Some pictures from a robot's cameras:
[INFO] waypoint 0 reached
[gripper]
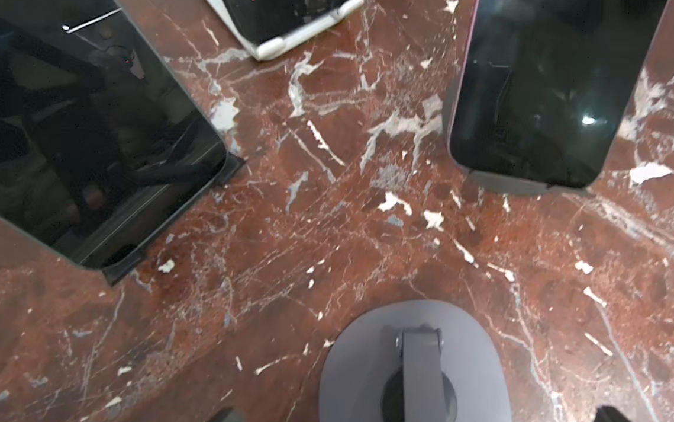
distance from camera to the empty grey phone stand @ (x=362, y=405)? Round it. 18 cm
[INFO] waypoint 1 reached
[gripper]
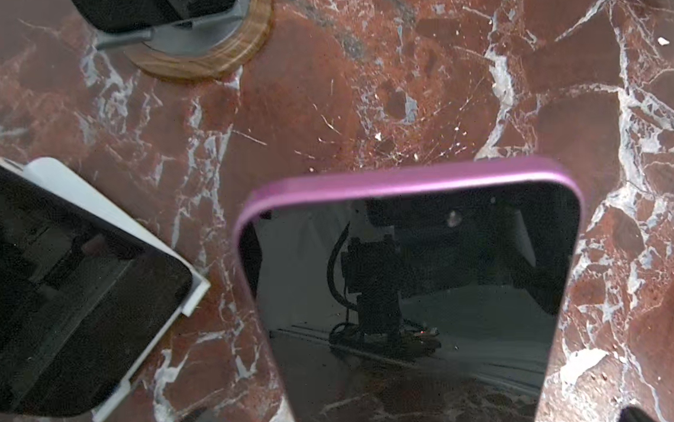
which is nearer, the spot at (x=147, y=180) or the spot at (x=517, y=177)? the spot at (x=517, y=177)
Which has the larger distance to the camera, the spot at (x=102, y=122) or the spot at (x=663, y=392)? the spot at (x=102, y=122)
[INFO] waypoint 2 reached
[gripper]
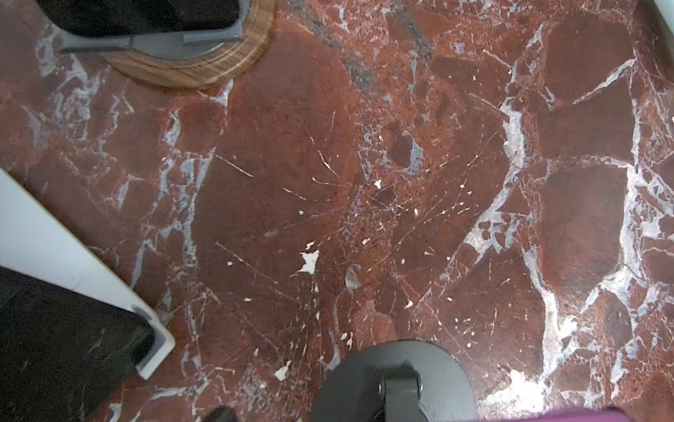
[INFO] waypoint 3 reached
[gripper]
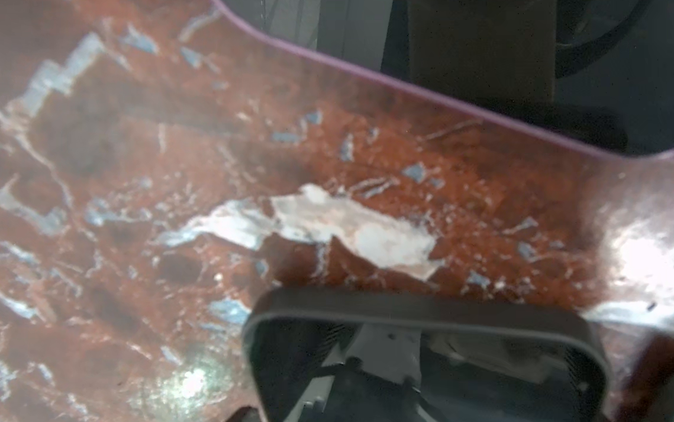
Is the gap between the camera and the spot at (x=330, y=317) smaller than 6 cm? no
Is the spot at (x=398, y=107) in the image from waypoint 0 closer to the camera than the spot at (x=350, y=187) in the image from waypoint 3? no
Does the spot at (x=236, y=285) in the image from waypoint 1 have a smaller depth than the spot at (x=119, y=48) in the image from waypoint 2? no
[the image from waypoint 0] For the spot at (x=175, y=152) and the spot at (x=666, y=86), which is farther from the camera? the spot at (x=666, y=86)
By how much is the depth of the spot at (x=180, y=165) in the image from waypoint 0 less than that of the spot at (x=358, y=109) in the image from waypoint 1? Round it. 5 cm
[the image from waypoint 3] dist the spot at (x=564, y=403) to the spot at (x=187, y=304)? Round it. 8 cm
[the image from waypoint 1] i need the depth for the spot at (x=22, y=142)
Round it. 26 cm
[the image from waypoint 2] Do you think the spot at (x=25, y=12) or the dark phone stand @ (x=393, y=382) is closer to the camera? the dark phone stand @ (x=393, y=382)
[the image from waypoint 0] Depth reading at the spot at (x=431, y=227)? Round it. 20 cm
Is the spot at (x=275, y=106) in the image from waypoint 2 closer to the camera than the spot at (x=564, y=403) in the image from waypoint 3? no
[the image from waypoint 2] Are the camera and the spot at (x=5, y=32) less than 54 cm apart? yes
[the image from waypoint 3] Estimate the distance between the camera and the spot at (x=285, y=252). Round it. 8 cm
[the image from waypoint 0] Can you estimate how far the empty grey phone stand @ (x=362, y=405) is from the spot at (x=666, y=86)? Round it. 26 cm
